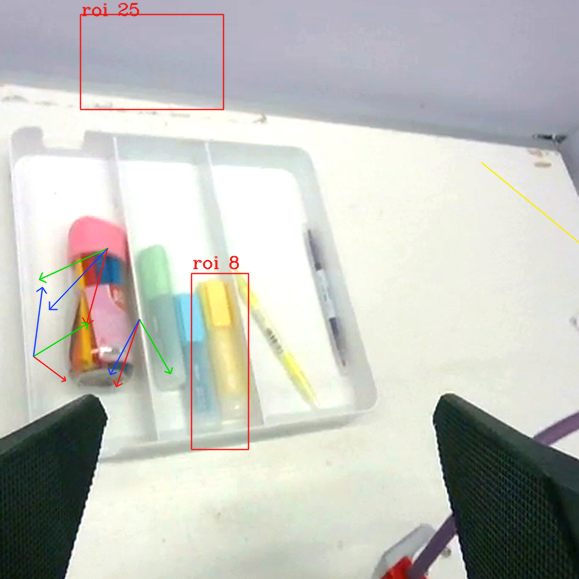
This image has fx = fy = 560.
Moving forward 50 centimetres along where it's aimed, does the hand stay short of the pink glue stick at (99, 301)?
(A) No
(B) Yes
A
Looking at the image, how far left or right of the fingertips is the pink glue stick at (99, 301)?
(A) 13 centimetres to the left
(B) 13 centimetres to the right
A
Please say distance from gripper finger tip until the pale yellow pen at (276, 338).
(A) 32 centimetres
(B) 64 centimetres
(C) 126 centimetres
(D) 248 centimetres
A
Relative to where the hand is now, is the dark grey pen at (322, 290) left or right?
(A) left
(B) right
B
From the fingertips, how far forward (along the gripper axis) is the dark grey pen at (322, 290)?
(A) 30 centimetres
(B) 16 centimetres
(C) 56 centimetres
A
